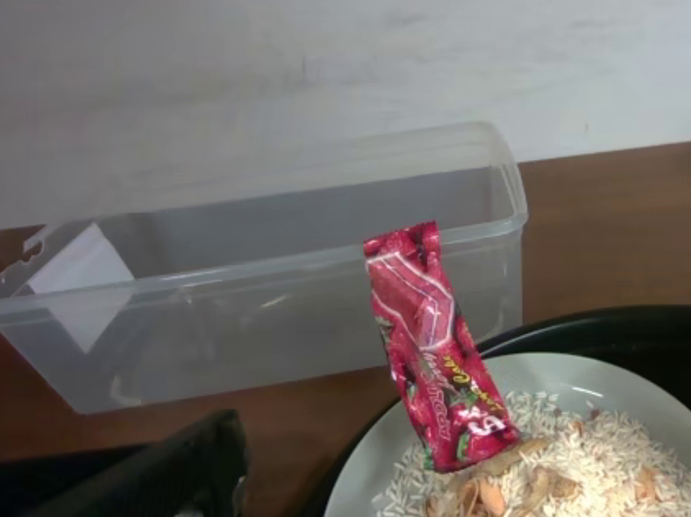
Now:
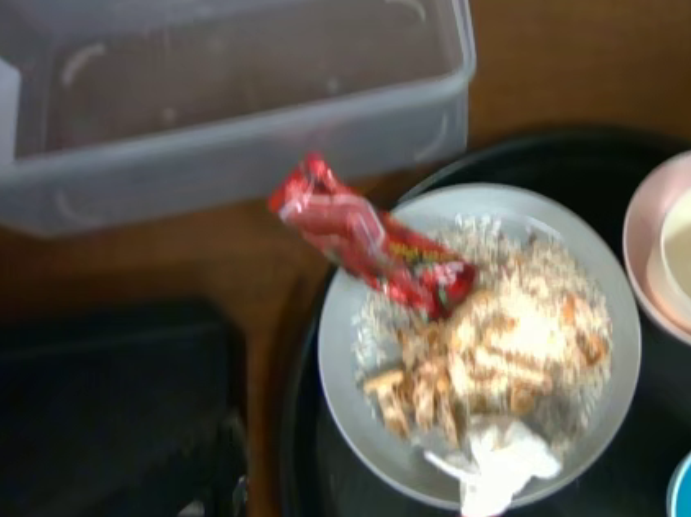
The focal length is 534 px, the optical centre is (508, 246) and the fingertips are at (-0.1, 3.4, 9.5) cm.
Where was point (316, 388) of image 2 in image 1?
out of view
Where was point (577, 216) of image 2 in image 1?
[646, 380]
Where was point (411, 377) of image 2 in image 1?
out of view
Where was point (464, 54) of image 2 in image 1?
[517, 208]
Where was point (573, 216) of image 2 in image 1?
[642, 380]
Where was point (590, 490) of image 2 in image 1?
out of view
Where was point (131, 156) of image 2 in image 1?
[202, 280]
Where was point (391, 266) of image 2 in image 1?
[432, 376]
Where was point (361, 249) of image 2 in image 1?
[415, 339]
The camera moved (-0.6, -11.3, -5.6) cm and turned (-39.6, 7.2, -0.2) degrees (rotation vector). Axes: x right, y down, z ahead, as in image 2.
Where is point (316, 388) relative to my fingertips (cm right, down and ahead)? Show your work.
Same point in image 1: out of view, so can't triangulate
Depth ≈ 31.0 cm
Right of the camera = (x - centre x) * depth / focal length = (316 - 508) * 31.0 / 534 = -11.1 cm
Down from the camera = (y - centre y) * depth / focal length = (388 - 246) * 31.0 / 534 = 8.2 cm
Offset = (right, down, depth) - fingertips = (-11.1, 8.2, 31.0) - (-0.1, 3.4, 9.5) = (-11.0, 4.8, 21.5) cm
Would closing now pinch that exact spot? no
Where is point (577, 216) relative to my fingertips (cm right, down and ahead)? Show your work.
Same point in image 1: (646, 380)
Lens distortion: small
With the camera's turn undone = (646, 380) rotated by (39.6, -7.2, 0.2) degrees = (581, -8)
Parallax in y = -8 - 216 = -224 px
Pixels from centre = -8 - 246 = -254 px
Depth = (focal length * move down - pixels from centre * move ahead) / parallax = (534 * (-11.3) - (-254) * (-5.6)) / (-224) = (-6034.2 - 1422.4) / (-224) = -7456.6 / (-224) = 33.3 cm
Right of the camera = (x - centre x) * depth / focal length = (577 - 508) * 33.3 / 534 = 4.3 cm
Down from the camera = (y - centre y) * depth / focal length = (216 - 246) * 33.3 / 534 = -1.9 cm
Offset = (right, down, depth) - fingertips = (4.3, -1.9, 33.3) - (-0.1, 3.4, 9.5) = (4.4, -5.3, 23.8) cm
Would closing now pinch that exact spot? no
